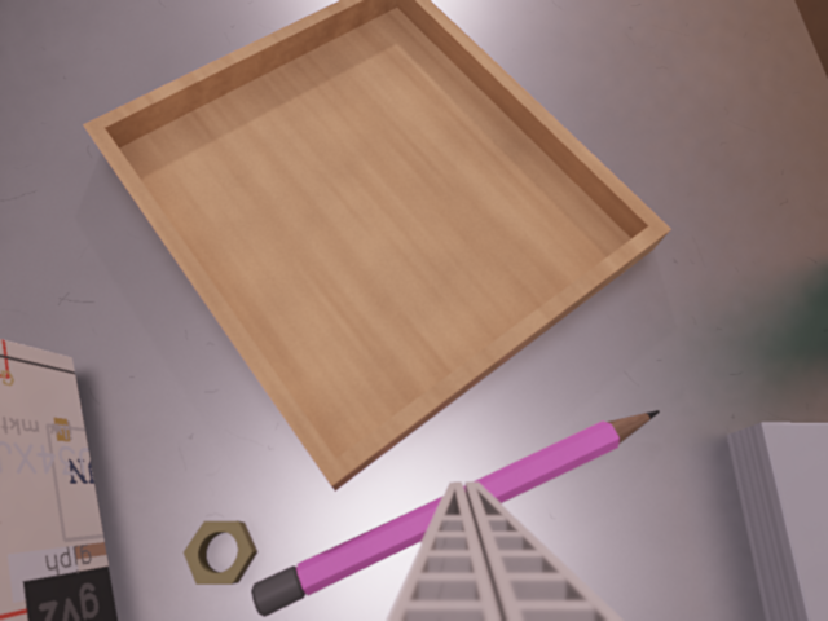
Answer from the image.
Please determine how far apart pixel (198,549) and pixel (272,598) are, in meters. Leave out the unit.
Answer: 0.024
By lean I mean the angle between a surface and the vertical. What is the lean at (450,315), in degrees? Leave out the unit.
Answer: 90
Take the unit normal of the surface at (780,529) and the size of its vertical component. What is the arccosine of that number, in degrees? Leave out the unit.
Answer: 89
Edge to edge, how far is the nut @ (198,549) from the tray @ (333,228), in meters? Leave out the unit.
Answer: 0.025
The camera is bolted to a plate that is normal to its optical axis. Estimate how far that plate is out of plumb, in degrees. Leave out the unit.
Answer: 67
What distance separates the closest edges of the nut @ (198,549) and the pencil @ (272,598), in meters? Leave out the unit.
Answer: 0.004
